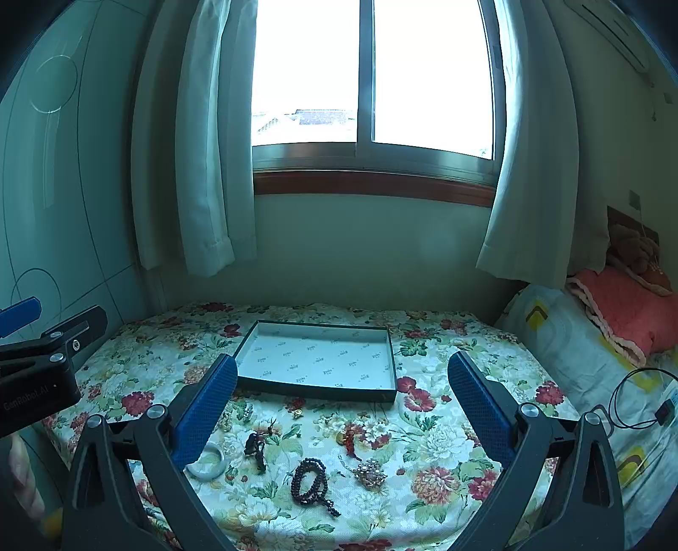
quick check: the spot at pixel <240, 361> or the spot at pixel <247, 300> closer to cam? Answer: The spot at pixel <240, 361>.
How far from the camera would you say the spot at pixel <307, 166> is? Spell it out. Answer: Eighty-one centimetres.
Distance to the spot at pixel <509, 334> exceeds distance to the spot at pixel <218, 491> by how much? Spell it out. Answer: Thirty-seven centimetres.
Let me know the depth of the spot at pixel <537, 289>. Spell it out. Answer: Sixty-six centimetres.
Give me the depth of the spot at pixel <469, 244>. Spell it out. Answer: Seventy-nine centimetres.
